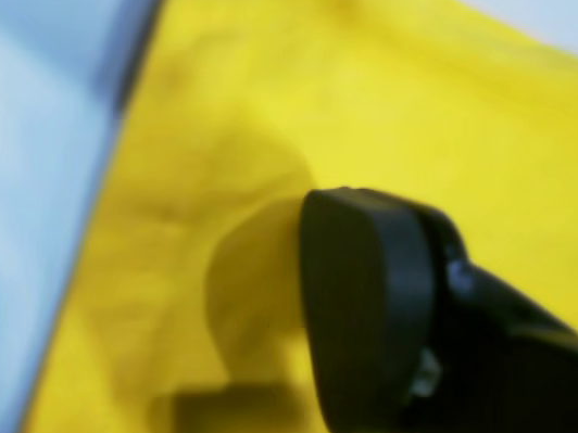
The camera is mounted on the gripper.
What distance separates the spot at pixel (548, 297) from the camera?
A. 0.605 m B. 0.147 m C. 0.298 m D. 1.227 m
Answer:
B
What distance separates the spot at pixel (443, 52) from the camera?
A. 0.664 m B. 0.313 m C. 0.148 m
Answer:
C
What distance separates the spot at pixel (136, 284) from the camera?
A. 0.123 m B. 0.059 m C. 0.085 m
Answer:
A
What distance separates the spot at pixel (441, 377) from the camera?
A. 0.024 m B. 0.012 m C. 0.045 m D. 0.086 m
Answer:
D
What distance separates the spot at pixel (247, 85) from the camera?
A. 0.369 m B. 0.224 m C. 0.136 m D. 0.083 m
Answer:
C
